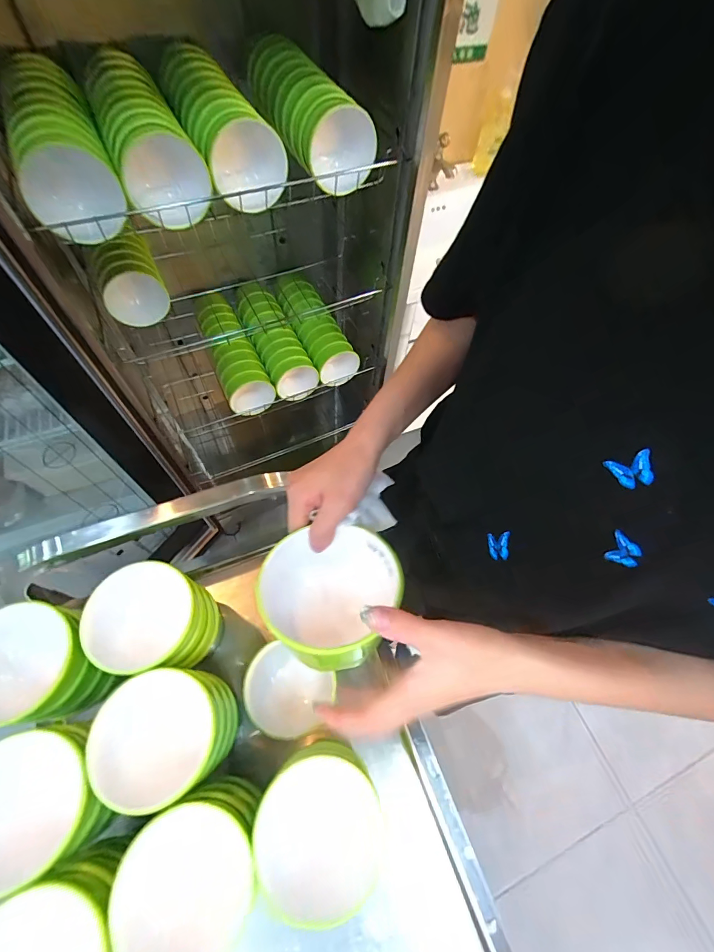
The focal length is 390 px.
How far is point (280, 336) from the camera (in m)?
0.935
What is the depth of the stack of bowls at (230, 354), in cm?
97.6
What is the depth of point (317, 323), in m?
0.954
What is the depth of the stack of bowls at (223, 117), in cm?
61.0
